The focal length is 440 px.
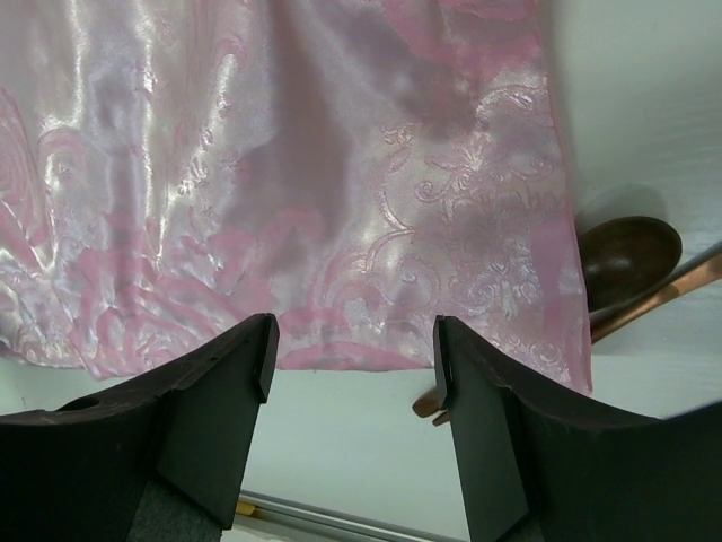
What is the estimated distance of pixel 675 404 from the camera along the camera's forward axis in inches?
7.61

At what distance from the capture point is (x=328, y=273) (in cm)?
23.0

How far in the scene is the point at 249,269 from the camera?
0.25 metres

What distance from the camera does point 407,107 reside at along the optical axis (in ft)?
0.54

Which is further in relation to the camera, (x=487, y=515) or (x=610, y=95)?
(x=610, y=95)

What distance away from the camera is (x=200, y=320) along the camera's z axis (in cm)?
28.9

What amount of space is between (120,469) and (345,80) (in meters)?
0.14

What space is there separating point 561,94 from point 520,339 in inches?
4.10

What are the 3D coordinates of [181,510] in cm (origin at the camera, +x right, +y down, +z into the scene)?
(-3.6, 4.6, 8.2)

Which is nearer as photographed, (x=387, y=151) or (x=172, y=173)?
(x=387, y=151)

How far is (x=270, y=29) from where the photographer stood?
164 millimetres

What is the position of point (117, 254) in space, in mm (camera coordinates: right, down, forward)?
(-162, -8, 282)

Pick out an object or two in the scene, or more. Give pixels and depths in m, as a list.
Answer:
- wooden spoon (627, 260): 0.160 m

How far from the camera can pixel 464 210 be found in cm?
18.4

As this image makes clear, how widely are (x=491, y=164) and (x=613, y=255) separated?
0.185ft

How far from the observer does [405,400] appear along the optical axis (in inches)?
10.10

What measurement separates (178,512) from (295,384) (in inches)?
8.30

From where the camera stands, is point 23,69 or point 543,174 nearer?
point 543,174
